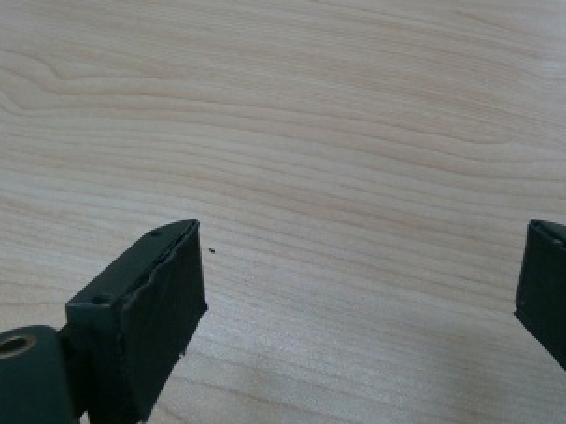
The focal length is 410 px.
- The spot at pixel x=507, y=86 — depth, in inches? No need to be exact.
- 7 inches
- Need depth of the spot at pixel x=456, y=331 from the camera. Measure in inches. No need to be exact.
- 5 inches
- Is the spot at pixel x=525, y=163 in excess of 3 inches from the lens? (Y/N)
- Y
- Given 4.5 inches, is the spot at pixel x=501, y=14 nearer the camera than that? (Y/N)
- N
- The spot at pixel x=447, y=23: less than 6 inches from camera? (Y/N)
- N
